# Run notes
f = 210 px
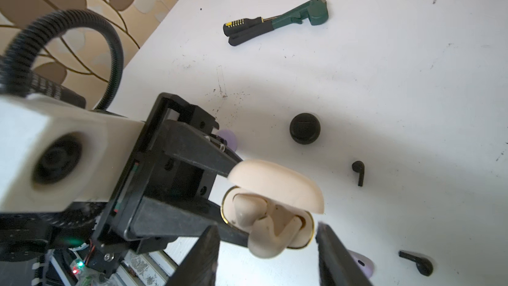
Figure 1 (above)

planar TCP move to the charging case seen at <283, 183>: 10 mm right and 14 mm up
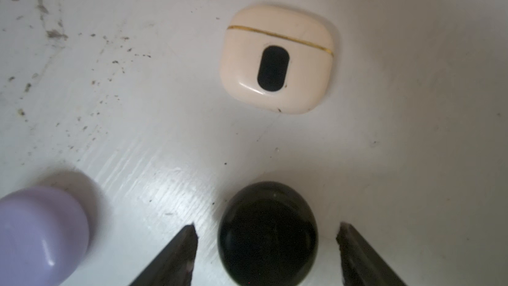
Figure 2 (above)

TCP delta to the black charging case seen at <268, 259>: 2 mm right, 11 mm down and 3 mm back
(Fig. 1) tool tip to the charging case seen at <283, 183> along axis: 17 mm
